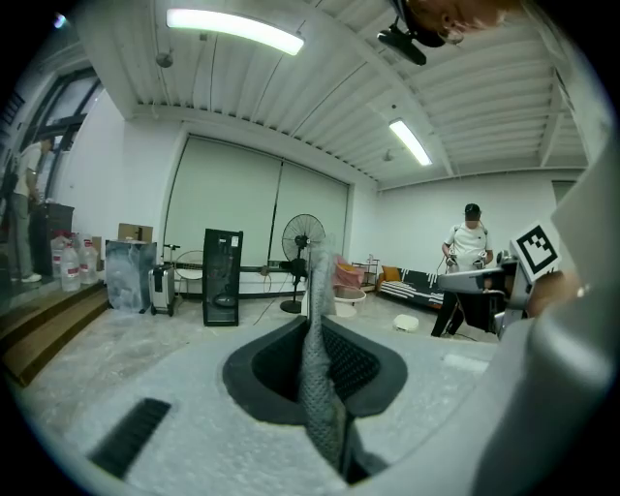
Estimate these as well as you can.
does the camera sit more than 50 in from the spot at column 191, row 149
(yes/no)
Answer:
Yes.
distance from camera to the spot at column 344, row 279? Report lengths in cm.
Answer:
Somewhere near 261.2 cm.
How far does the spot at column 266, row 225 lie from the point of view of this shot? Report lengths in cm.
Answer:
Maybe 257.0 cm.
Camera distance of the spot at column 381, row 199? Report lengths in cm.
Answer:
The spot at column 381, row 199 sits about 378.1 cm away.
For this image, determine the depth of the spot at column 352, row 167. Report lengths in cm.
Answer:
Looks like 320.8 cm.
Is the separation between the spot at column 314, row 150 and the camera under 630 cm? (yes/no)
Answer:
Yes.
